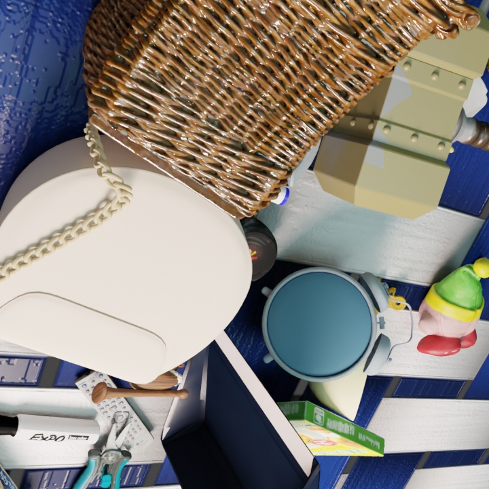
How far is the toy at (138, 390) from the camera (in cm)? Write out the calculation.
Edges: (90, 396), (188, 390)
Physical size ≈ 10.2 cm
Apparent size = √((188 - 90)² + (396 - 390)²) = 98 px
Focal length ≈ 620 px
Depth = focal length · physical size / apparent size = 620 · 10.2 / 98 = 64.5 cm
